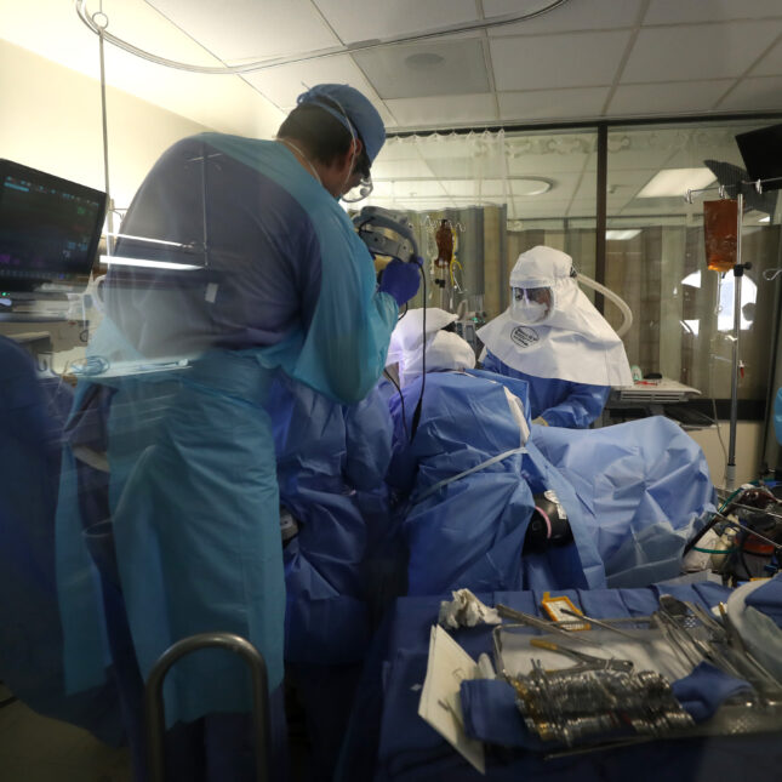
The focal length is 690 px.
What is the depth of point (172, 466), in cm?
142.3
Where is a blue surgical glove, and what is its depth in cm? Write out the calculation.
Pixel: (401, 280)
Opposite edges: (393, 296), (416, 258)
Apparent span = sqrt((416 - 393)^2 + (296 - 258)^2) = 44 px
True span ≈ 11.4 cm
Depth = focal length * true span / apparent span = 690 * 11.4 / 44 = 178.8 cm
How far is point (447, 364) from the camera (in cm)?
222.8
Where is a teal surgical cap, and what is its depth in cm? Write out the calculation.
Pixel: (352, 110)
Opposite edges: (315, 85), (384, 140)
Apparent span = sqrt((384 - 315)^2 + (140 - 85)^2) = 88 px
True span ≈ 21.4 cm
Depth = focal length * true span / apparent span = 690 * 21.4 / 88 = 167.8 cm
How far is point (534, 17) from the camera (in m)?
2.657
